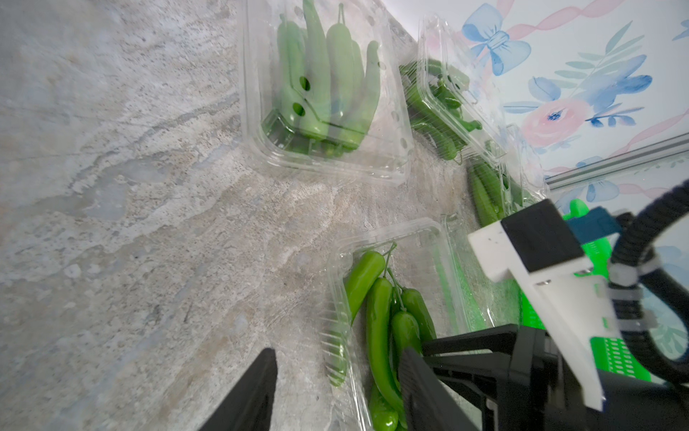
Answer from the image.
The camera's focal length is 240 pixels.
What would it take, sideways and vertically, for the arm to point at the container at pixel (324,108)?
Answer:
Left: 1.1 cm, up: 7.6 cm.
How far must the end effector move forward until its tips are level with the container at pixel (324,108)?
Answer:
13.8 cm.
